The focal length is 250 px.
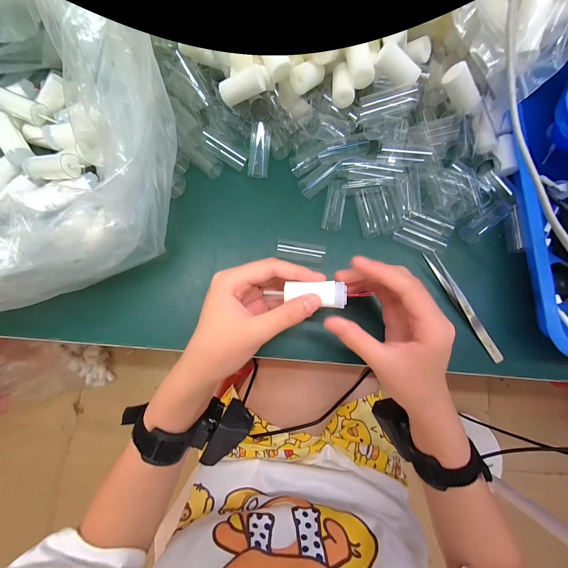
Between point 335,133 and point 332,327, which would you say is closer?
point 332,327

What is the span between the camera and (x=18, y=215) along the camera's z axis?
0.523ft

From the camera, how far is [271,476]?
347mm

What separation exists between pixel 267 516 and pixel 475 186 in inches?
16.74

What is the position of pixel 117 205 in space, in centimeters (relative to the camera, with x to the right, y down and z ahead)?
(-12.3, -5.8, 18.7)

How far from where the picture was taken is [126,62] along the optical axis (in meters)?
0.184

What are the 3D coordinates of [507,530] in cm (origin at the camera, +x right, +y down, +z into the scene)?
(21.0, 23.2, 23.9)

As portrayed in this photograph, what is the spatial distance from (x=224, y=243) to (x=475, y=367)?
0.293 m

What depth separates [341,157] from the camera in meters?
0.269

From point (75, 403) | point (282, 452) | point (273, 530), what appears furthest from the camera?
point (75, 403)

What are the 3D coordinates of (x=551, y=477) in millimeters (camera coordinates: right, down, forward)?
(1141, 827, 1083)

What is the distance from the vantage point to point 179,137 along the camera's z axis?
0.857 ft

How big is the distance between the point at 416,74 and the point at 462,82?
4.1cm

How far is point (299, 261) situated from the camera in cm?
26.9

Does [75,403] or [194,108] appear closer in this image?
[194,108]

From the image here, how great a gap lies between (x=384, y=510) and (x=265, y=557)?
19.5 cm

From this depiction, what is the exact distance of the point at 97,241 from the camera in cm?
19.3

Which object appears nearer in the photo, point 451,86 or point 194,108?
point 451,86

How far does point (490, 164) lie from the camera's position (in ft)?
0.885

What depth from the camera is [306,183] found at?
0.275 metres

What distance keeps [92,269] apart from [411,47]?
36.2 centimetres

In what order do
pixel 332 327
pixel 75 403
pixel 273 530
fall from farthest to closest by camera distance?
pixel 75 403 → pixel 273 530 → pixel 332 327

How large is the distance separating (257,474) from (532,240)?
44.0 centimetres
